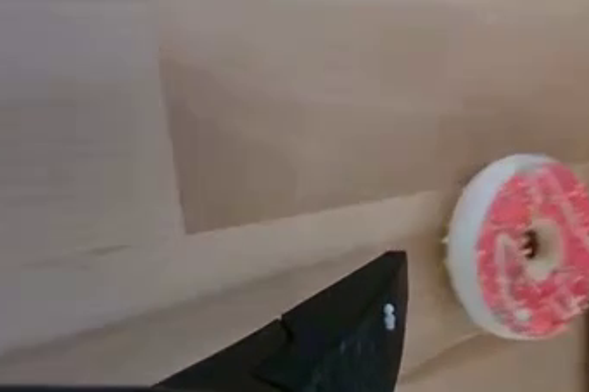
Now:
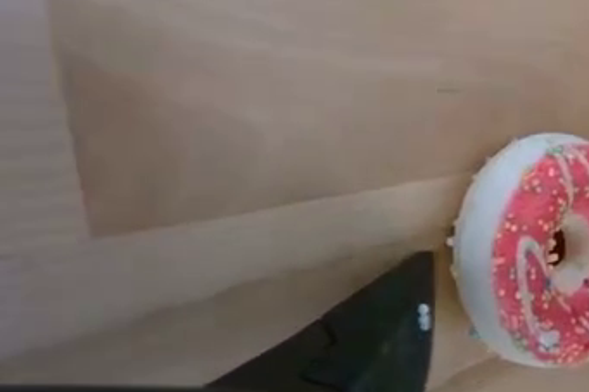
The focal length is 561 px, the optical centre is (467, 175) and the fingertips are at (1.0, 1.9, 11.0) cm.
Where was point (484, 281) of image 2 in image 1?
[471, 269]
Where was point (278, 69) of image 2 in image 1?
[312, 110]
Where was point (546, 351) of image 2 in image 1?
[520, 324]
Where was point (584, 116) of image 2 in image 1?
[553, 140]
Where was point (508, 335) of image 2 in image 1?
[489, 311]
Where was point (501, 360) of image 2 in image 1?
[485, 333]
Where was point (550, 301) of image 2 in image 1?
[523, 285]
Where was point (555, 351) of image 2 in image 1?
[527, 324]
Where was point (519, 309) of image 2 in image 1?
[498, 291]
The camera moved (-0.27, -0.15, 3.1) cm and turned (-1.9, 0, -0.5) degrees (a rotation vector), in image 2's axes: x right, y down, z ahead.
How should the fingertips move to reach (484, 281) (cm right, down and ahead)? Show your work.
In image 1: (471, 269)
Lens distortion: small
Without the rotation = (471, 269) rotated by (1.9, 0, 0.5) degrees = (470, 250)
Disparity in y = 250 − 281 = -31 px
Pixels from centre = 250 − 175 = 75 px
Depth = (focal length × move down − pixels from centre × move ahead) / disparity = (561 × (-0.15) − 75 × 3.1) / (-31) = (-84.15 − 232.5) / (-31) = -316.65 / (-31) = 10.2 cm
Right of the camera = (x − centre x) × depth / focal length = (484 − 467) × 10.2 / 561 = 0.3 cm
Down from the camera = (y − centre y) × depth / focal length = (281 − 175) × 10.2 / 561 = 1.9 cm
Offset = (right, down, depth) − fingertips = (0.3, 1.9, 10.2) − (1.0, 1.9, 11.0) = (-0.7, 0.0, -0.8) cm
Between the fingers? yes
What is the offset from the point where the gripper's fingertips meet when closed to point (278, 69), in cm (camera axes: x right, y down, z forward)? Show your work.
In image 1: (312, 110)
Lens distortion: small
Without the rotation = (312, 110) rotated by (1.9, 0, 0.5) degrees = (312, 90)
Disparity in x = 312 − 278 = 34 px
Pixels from centre = 312 − 467 = -155 px
Depth = (focal length × move right − pixels from centre × move ahead) / disparity = (561 × (-0.27) − (-155) × 3.1) / 34 = (-151.47 − (-480.5)) / 34 = 329.03 / 34 = 9.7 cm
Right of the camera = (x − centre x) × depth / focal length = (278 − 467) × 9.7 / 561 = -3.3 cm
Down from the camera = (y − centre y) × depth / focal length = (69 − 175) × 9.7 / 561 = -1.8 cm
Offset = (right, down, depth) − fingertips = (-3.3, -1.8, 9.7) − (1.0, 1.9, 11.0) = (-4.3, -3.7, -1.3) cm
Between the fingers? no
